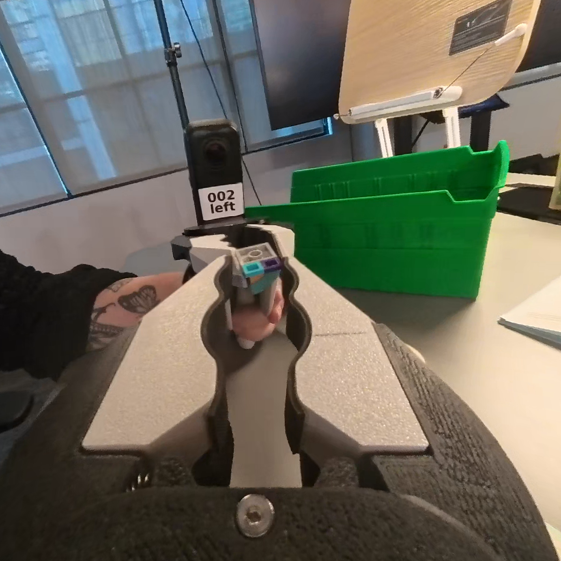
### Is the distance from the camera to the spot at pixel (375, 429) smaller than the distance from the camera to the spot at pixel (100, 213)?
Yes.

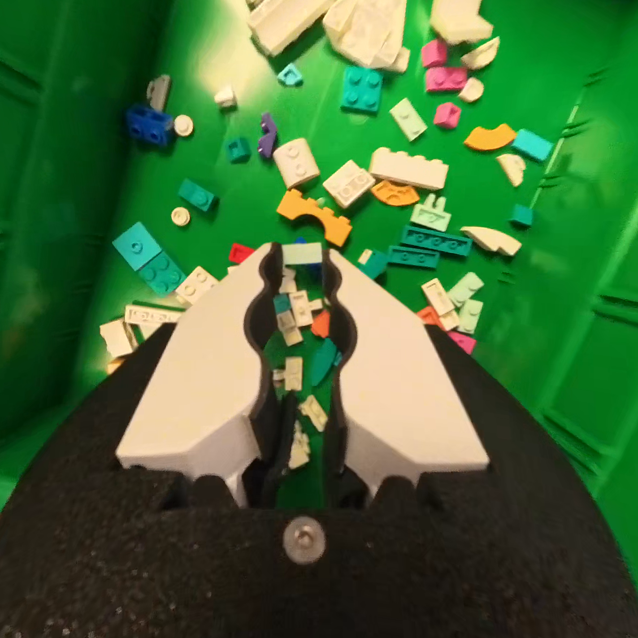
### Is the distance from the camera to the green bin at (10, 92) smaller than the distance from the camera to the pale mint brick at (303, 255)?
Yes.

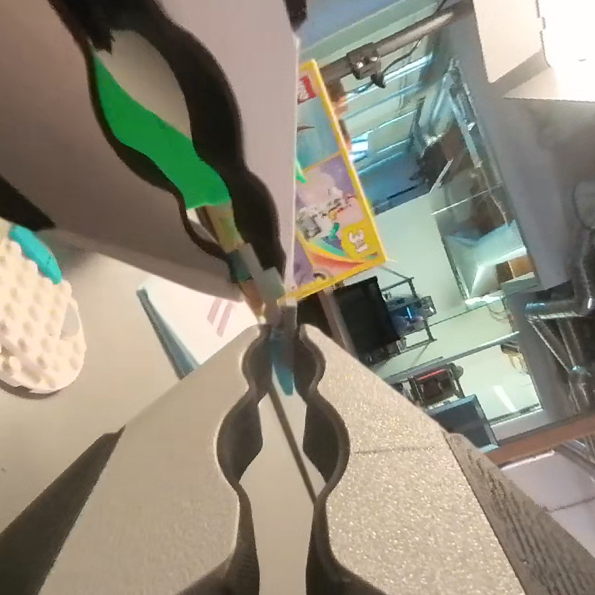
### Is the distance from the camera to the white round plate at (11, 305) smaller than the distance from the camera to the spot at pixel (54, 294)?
Yes.

